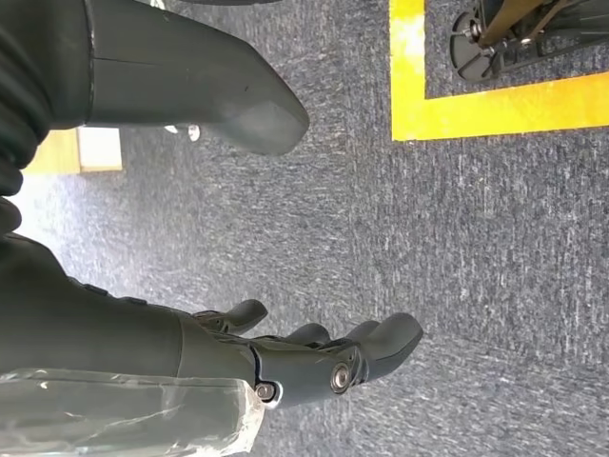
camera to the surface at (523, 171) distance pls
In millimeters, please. roughly 493 millimeters
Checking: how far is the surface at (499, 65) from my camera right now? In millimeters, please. roughly 483 millimeters
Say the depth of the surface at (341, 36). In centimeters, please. roughly 65.2 centimeters
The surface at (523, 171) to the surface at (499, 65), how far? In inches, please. roughly 5.1 inches
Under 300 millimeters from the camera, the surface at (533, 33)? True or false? false
